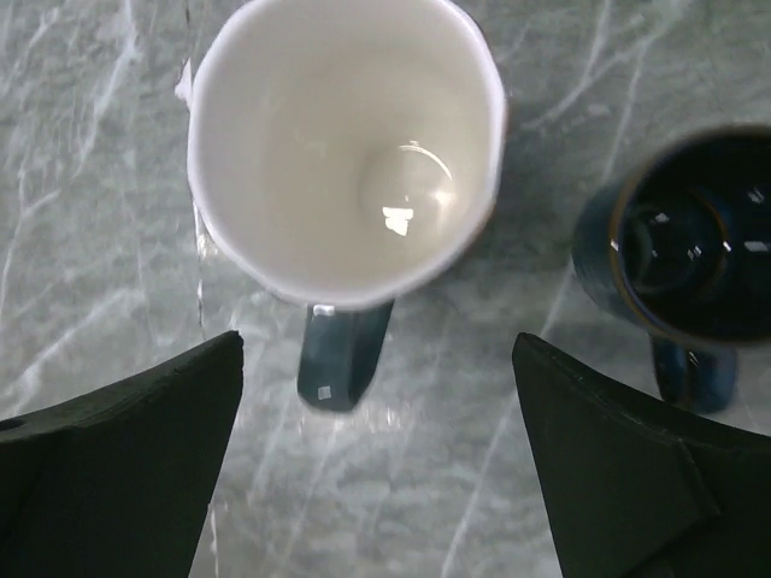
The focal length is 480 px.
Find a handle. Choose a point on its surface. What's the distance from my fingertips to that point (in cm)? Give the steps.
Where the fingertips would meet: at (377, 345), depth ≈ 14.9 cm
Handle: at (696, 379), depth ≈ 14.5 cm
Ahead = object depth - fingertip depth = 14.5 - 14.9 = -0.4 cm
Right of the fingertips ≈ 9.9 cm
Down from the fingertips ≈ 1.0 cm
Distance = √(ahead² + right² + down²) = √((-0.4)² + 9.9² + 1.0²) = 10.0 cm
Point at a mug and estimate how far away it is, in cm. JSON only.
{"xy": [672, 241], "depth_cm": 19.5}
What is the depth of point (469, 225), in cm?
11.1
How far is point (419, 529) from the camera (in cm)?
23.4
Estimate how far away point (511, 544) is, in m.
0.225
